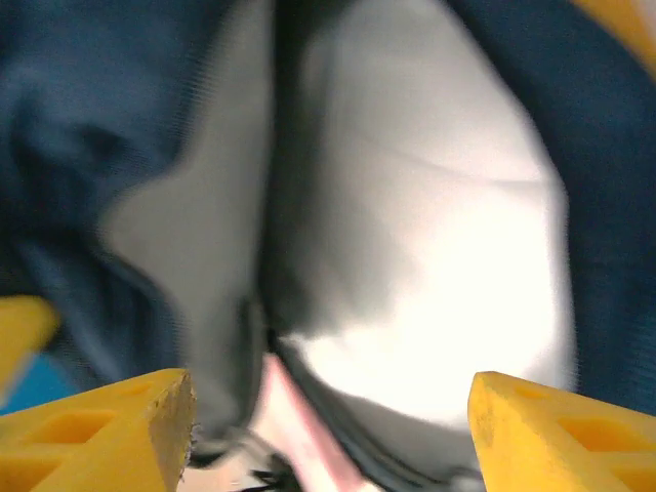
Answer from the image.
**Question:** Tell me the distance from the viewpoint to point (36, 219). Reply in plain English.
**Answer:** The depth of point (36, 219) is 160mm.

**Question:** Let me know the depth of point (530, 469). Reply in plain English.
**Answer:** In camera coordinates, point (530, 469) has a depth of 68mm.

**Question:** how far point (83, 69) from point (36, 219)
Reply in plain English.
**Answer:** Straight-line distance, point (83, 69) to point (36, 219): 63mm.

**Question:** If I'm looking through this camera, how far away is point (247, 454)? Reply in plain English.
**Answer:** In this image, the depth of point (247, 454) is roughly 626mm.

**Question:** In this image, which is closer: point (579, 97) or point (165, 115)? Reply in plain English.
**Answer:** Depth-wise, of point (579, 97) and point (165, 115), the nearer is point (579, 97).

